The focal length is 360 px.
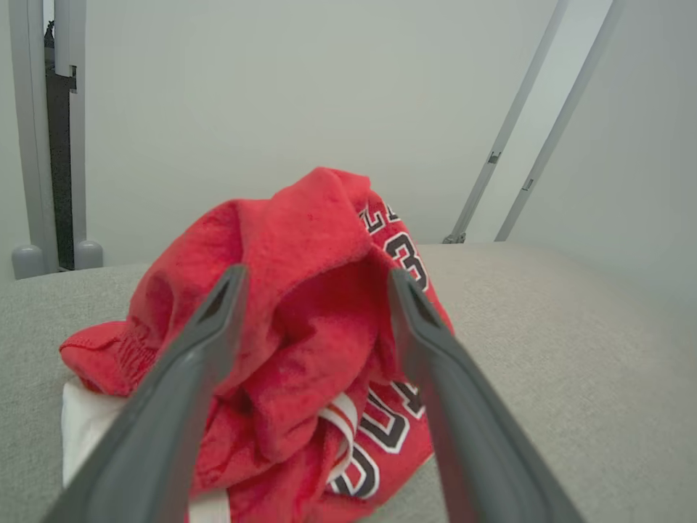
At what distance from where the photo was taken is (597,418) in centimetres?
30.9

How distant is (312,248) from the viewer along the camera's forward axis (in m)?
0.122

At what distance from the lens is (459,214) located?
3.832ft

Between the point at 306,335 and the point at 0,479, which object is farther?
the point at 0,479

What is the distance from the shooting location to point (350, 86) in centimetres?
67.3

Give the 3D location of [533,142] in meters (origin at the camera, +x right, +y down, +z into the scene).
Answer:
(0.528, -0.340, 1.044)

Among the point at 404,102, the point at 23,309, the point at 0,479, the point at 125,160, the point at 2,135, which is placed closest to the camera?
the point at 0,479

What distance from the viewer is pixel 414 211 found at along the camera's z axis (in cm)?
101.8

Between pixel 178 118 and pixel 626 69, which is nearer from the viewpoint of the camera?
pixel 178 118

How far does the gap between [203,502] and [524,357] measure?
1.075ft

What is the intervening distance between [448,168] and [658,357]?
0.673 m

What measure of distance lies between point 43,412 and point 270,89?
548mm

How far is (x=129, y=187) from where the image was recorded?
527 mm

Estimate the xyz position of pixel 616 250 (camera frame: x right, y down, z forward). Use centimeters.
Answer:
(65.4, -2.7, 89.8)

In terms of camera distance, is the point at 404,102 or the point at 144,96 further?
the point at 404,102

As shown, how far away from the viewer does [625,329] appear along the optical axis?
1.649ft

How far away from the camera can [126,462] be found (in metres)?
0.052

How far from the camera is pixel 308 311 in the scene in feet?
0.416

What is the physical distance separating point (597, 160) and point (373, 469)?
102.6cm

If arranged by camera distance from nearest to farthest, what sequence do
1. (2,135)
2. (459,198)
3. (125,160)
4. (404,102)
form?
(2,135) → (125,160) → (404,102) → (459,198)

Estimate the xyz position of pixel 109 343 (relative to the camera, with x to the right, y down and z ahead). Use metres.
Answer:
(-0.128, 0.044, 0.179)

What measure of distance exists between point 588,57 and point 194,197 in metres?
0.997

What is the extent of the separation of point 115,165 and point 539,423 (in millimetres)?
603
